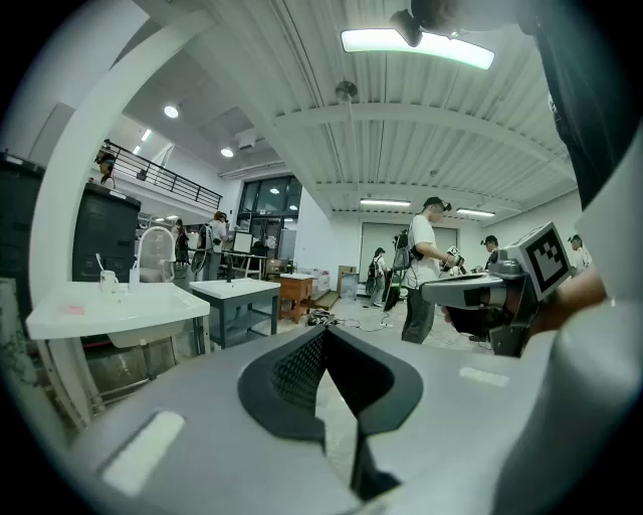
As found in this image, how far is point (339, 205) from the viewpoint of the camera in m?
4.421

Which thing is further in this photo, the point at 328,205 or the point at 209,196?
the point at 209,196

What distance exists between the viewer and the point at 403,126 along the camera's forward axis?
148.0cm

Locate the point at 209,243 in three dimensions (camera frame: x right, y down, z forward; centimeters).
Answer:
(-212.2, -22.0, 241.9)

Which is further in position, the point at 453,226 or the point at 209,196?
the point at 209,196

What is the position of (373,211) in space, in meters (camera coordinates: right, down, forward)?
(1.590, -1.430, 4.688)

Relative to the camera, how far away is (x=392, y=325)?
2.523 m

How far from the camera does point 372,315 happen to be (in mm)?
3009

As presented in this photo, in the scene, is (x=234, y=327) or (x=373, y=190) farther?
(x=373, y=190)

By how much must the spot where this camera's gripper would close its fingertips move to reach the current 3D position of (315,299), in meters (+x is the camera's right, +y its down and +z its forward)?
(-0.183, 0.880, 3.067)

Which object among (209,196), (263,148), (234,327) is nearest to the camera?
(234,327)

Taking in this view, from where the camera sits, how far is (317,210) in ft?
16.332

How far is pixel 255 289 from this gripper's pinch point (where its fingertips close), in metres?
1.203

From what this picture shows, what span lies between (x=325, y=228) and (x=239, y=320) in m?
4.090

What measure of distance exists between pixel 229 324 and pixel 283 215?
16.341 ft

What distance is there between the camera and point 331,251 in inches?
190.97

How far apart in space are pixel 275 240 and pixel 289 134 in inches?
164.45

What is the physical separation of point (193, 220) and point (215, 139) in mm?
3096

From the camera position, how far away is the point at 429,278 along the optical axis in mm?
1200

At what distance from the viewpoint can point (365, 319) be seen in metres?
2.776

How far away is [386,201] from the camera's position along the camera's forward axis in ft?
10.707

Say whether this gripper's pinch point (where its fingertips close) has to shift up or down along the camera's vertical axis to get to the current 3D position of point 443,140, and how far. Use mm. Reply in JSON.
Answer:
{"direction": "up", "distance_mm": 1673}

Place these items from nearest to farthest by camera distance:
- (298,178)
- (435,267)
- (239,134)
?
(435,267) < (298,178) < (239,134)

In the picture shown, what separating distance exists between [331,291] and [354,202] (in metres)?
2.724

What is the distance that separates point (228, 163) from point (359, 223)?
5832mm

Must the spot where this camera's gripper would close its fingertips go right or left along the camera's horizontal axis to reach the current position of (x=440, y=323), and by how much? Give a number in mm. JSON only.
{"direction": "right", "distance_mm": 2375}

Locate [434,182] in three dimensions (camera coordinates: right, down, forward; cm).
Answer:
(230.8, -153.4, 258.6)
